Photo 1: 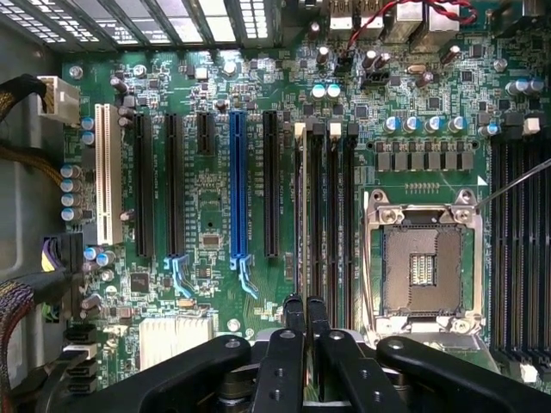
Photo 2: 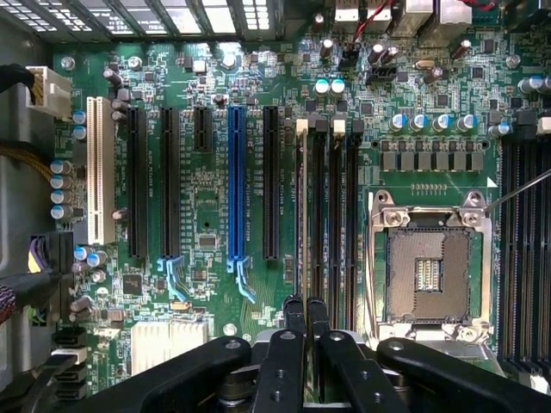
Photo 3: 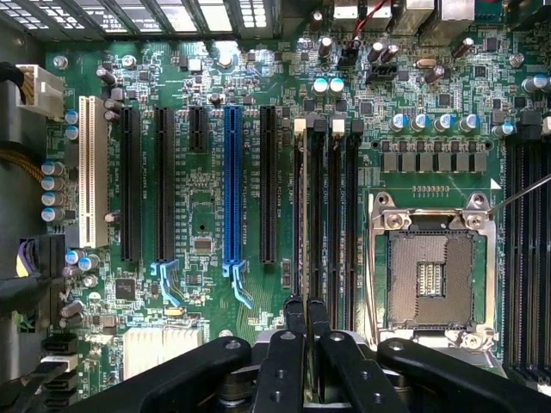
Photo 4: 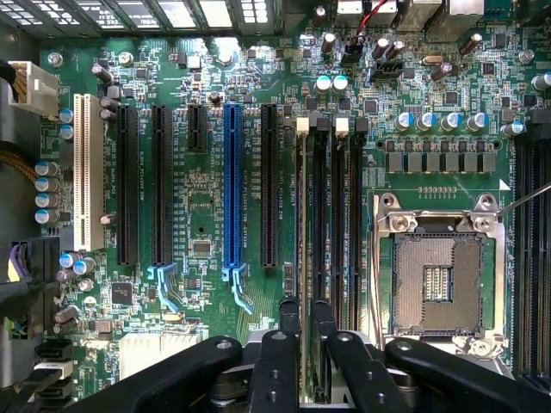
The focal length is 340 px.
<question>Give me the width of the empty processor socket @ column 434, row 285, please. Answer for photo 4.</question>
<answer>4.8 centimeters</answer>
